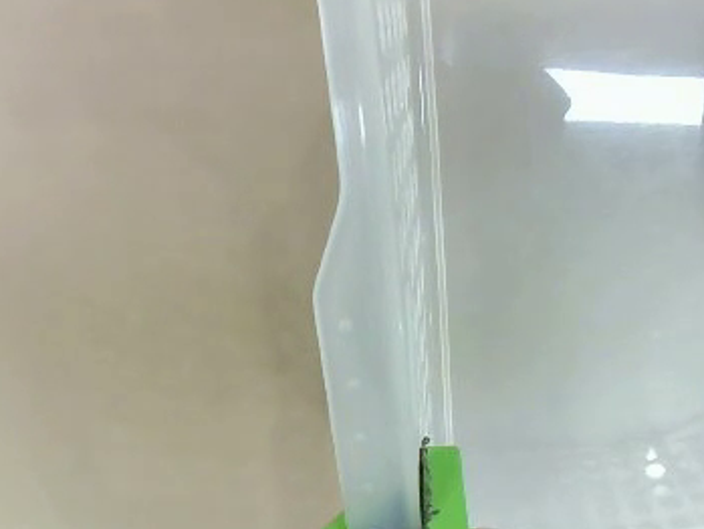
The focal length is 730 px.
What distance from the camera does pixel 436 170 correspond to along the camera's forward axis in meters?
0.181

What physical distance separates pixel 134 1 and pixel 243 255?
0.244ft

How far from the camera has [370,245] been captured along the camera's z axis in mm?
104

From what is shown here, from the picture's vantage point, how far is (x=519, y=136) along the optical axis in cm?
17.8

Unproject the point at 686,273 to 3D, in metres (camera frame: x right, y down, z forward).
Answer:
(0.092, 0.002, 0.186)

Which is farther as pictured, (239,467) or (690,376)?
(239,467)

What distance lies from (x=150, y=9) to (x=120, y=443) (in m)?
0.139

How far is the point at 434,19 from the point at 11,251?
14.1 centimetres

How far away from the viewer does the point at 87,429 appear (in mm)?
230

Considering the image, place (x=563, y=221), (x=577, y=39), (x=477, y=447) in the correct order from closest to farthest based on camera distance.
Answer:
(x=577, y=39) < (x=563, y=221) < (x=477, y=447)

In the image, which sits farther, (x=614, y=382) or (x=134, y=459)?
(x=134, y=459)

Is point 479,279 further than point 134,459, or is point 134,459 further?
point 134,459

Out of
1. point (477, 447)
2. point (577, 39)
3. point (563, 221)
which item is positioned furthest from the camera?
point (477, 447)

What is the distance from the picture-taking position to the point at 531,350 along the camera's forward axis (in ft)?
0.655

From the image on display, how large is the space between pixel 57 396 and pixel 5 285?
0.041 metres

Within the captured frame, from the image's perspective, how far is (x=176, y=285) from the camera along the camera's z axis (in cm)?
20.5

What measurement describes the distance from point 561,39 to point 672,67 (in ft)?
0.094

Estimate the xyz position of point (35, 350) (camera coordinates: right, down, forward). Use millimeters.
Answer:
(-102, 27, 220)

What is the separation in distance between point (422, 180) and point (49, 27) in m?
0.108

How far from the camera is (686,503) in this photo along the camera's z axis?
206 mm

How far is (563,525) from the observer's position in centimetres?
21.7

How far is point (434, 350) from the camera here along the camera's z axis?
0.666 ft

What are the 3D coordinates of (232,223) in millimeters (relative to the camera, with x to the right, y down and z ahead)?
(-32, -11, 196)
